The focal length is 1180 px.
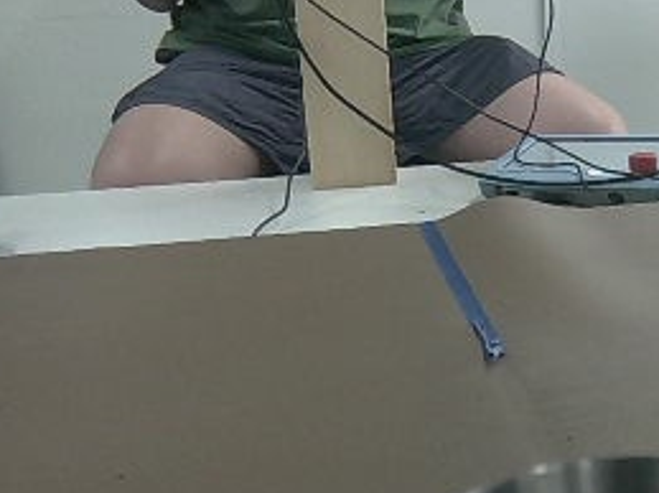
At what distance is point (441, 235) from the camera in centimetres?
68.9

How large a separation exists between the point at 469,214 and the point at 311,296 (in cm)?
15.7

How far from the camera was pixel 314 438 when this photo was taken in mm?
429

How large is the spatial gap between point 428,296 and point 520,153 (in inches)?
28.90

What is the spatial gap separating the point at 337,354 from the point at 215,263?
174mm

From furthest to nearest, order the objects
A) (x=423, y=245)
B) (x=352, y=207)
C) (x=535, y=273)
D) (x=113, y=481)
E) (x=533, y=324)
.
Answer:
1. (x=352, y=207)
2. (x=423, y=245)
3. (x=535, y=273)
4. (x=533, y=324)
5. (x=113, y=481)

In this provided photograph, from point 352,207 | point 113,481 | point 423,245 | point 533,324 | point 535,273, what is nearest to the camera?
point 113,481

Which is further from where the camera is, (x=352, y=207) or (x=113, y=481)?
(x=352, y=207)

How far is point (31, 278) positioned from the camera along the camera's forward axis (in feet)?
2.201

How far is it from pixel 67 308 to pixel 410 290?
170 mm

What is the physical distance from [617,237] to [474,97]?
0.971m

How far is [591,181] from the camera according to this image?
1134 mm

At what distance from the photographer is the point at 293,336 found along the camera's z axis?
1.771 feet

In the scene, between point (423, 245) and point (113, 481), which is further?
point (423, 245)

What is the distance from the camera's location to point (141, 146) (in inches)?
58.85

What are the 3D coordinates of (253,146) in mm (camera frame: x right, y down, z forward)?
(-96, -129, 1573)

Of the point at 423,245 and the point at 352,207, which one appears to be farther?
the point at 352,207

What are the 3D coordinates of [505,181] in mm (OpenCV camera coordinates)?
(176, -66, 1190)

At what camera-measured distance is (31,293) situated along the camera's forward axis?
2.110ft

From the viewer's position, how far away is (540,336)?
51.0cm

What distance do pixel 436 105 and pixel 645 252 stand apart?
102.2 cm

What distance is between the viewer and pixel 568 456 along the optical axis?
0.393 m

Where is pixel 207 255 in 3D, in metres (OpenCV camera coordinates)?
(-0.068, 0.006, 0.689)
